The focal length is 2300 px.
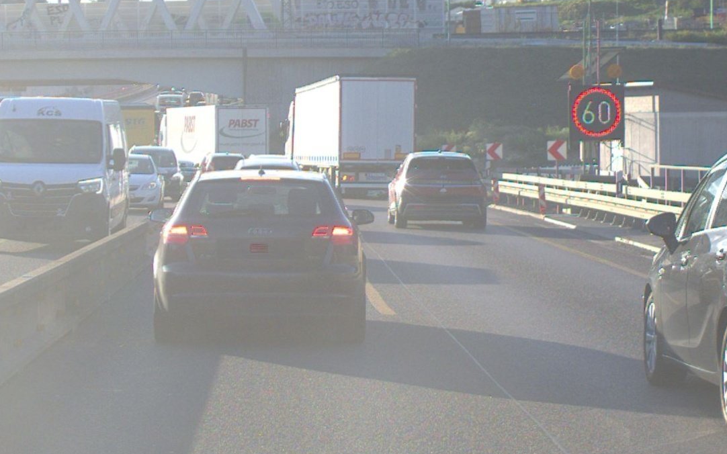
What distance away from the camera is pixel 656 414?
14.0m

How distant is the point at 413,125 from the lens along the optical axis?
243 ft

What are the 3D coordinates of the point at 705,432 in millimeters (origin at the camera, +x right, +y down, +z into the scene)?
(1942, 1159, 13153)

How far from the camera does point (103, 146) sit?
38.2m

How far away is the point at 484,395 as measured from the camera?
15.1 meters

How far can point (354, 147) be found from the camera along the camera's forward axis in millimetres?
73761

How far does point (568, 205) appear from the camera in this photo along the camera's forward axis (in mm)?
54639

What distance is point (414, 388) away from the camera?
50.7ft

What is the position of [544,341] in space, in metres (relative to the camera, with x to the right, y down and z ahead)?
(1.52, 0.96, 19.36)

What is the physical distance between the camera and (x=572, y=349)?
61.5 feet

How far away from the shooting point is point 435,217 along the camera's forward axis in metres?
47.3

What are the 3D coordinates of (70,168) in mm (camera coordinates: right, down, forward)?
(-4637, -922, 36268)
